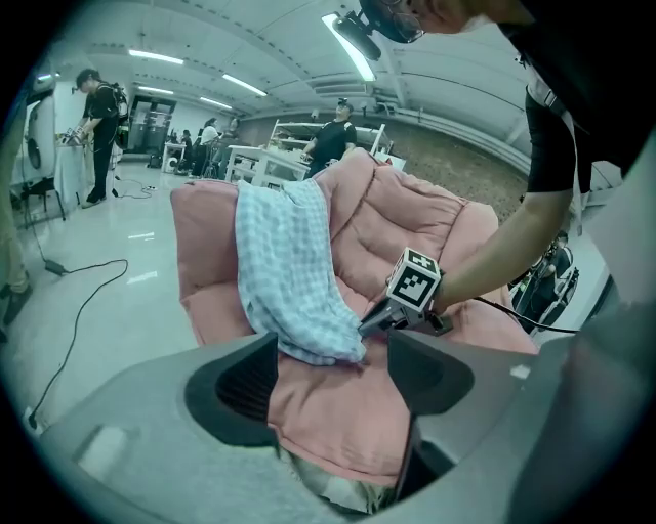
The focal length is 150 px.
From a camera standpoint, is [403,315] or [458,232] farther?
[458,232]

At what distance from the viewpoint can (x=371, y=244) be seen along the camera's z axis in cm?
52.4

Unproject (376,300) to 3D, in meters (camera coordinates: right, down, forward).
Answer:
(0.143, 0.135, 0.456)

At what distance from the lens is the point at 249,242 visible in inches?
8.03

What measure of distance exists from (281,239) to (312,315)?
148 mm

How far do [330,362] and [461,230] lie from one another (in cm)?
55.7

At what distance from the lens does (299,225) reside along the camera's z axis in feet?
0.999

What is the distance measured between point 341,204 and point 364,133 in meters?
2.712

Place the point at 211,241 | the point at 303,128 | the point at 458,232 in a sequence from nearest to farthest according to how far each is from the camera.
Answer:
1. the point at 211,241
2. the point at 458,232
3. the point at 303,128

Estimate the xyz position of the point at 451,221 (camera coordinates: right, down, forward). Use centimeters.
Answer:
(45.0, -13.1, 48.1)

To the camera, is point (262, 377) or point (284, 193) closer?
point (262, 377)

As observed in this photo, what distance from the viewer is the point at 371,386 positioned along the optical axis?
192 mm

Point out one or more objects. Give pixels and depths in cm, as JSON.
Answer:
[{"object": "pink chair", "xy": [409, 224], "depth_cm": 52.6}, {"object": "garment", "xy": [283, 266], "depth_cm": 25.6}]

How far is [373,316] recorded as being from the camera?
276mm

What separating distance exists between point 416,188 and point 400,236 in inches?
7.84

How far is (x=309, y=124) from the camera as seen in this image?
8.845ft

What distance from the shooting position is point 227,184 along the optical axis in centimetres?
21.0

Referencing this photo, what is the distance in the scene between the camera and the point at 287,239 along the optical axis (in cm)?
27.7
